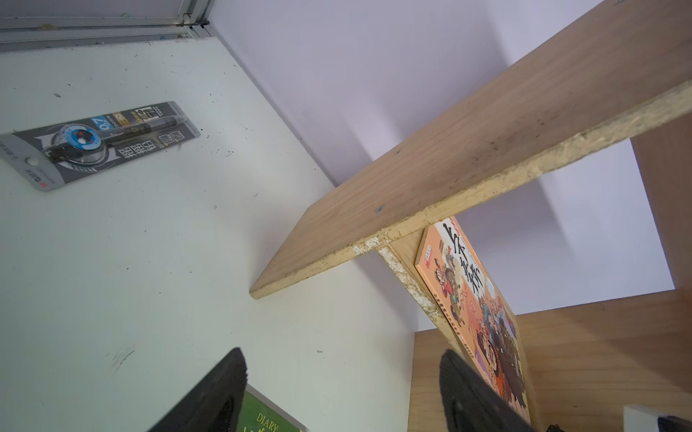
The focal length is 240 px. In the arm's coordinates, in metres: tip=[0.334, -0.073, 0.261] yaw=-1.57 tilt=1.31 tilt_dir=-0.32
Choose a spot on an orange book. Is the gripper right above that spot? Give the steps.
Orange book: at (481, 318)
Spot straight below the gripper: (136, 400)
Error right in the image: about 0.270 m
Error up in the image: about 0.085 m
Image right, in the arm's axes = (cos(yaw), sin(yaw)) = (cos(-1.57), sin(-1.57)) = (0.001, -1.000)
Image up, in the arm's axes = (-sin(yaw), cos(yaw)) = (1.000, 0.001)
Move = error right * image right + error up * image up = 0.270 * (0.001, -1.000) + 0.085 * (1.000, 0.001) = (0.085, -0.270) m
New position = tip + move = (0.334, -0.073) + (0.085, -0.270) = (0.419, -0.343) m
Distance to move = sqrt(0.085^2 + (-0.270)^2) = 0.283 m
Lined up (within 0.02 m)? 0.283 >= 0.02, so no
